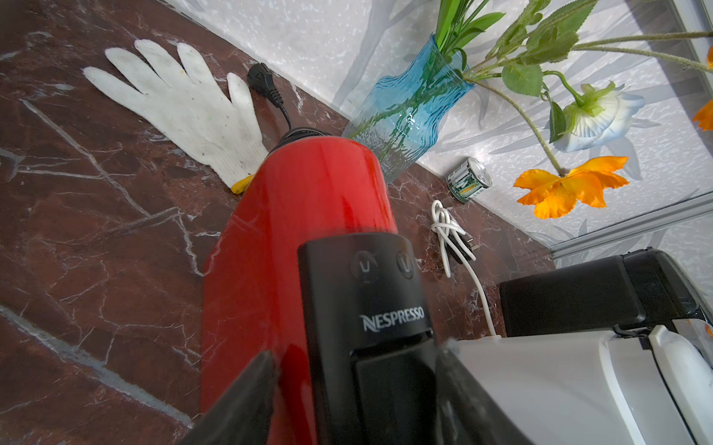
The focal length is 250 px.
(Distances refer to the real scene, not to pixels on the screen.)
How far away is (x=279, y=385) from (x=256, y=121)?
1.095 ft

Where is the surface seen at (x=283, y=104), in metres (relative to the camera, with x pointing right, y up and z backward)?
(-0.113, 0.172, -0.393)

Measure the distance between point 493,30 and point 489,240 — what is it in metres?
0.39

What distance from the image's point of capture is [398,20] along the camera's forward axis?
38.2 centimetres

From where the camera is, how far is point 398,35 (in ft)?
1.31

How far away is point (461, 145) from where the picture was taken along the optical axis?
0.55 meters

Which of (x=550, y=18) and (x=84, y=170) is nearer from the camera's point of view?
(x=84, y=170)

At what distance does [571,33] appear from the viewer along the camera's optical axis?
207 mm

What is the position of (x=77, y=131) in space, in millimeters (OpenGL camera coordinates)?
(-264, 80, -237)

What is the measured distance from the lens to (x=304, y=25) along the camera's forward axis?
39.6 cm

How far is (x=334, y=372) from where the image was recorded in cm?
7.4

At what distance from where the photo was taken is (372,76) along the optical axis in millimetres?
450

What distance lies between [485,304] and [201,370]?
359mm

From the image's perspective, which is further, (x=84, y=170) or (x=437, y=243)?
(x=437, y=243)

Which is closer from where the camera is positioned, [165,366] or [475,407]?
[475,407]

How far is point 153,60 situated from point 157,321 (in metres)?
0.29

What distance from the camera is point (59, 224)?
205 mm

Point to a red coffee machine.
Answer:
(308, 200)
